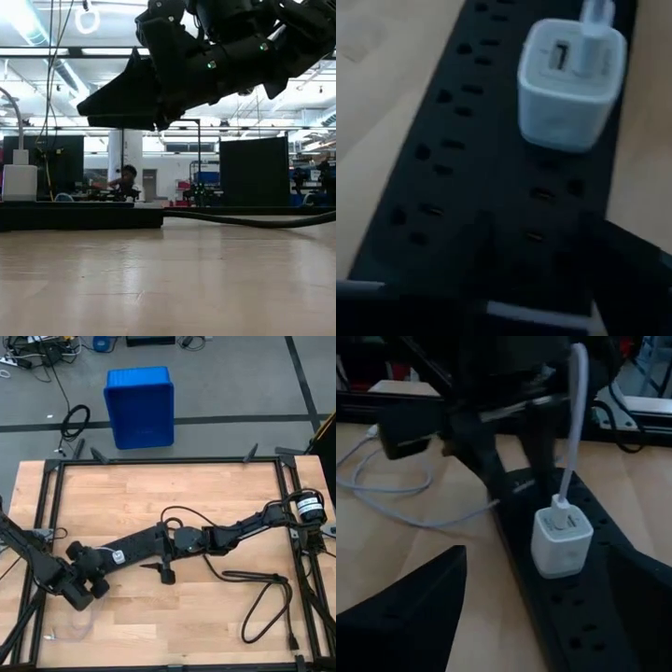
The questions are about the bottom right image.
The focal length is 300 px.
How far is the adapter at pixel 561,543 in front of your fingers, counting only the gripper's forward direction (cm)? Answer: Approx. 7.5 cm
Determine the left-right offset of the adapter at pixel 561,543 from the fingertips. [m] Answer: 0.024 m right
